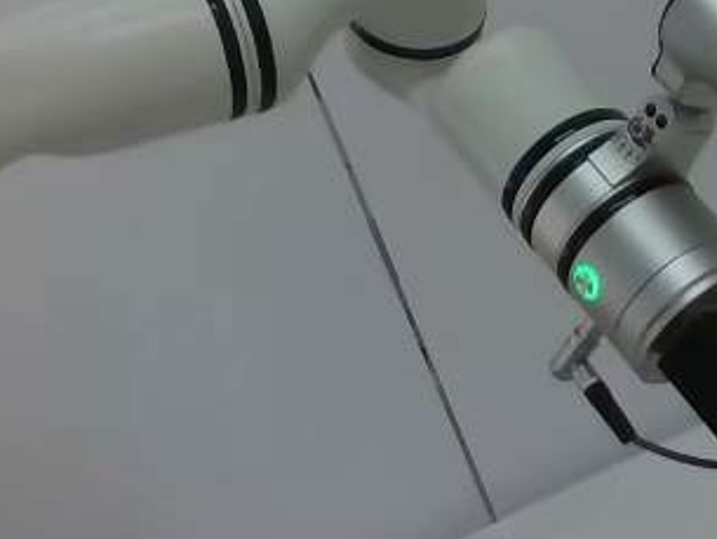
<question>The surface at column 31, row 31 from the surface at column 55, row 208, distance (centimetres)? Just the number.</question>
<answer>39.5</answer>
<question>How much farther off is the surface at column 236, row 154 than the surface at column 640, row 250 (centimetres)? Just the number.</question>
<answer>37.4</answer>
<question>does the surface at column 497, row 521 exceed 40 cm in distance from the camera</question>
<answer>Yes</answer>
